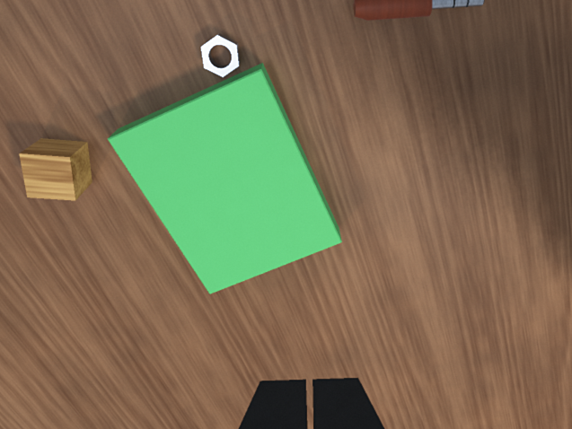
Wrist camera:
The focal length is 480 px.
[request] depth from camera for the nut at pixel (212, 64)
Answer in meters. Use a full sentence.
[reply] Seen from the camera, the nut at pixel (212, 64) lies at a depth of 0.271 metres.
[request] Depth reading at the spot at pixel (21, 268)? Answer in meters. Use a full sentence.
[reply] In this image, the depth of the spot at pixel (21, 268) is roughly 0.343 metres.
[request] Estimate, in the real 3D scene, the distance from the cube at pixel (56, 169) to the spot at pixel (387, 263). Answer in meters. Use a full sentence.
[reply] A straight line from the cube at pixel (56, 169) to the spot at pixel (387, 263) would be 0.221 metres long.
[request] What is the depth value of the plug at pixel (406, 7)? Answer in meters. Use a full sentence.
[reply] Measured from the camera, the plug at pixel (406, 7) is 0.252 metres away.
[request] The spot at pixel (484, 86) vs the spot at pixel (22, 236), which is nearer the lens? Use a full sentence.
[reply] In the depth comparison of the spot at pixel (484, 86) and the spot at pixel (22, 236), the closer one is the spot at pixel (484, 86).
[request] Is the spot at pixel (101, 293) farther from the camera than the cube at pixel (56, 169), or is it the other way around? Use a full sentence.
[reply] Of the spot at pixel (101, 293) and the cube at pixel (56, 169), the camera is farther from the spot at pixel (101, 293).
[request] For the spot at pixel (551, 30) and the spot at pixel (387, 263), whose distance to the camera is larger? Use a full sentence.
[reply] Depth comparison of the spot at pixel (551, 30) and the spot at pixel (387, 263): the farther is the spot at pixel (387, 263).
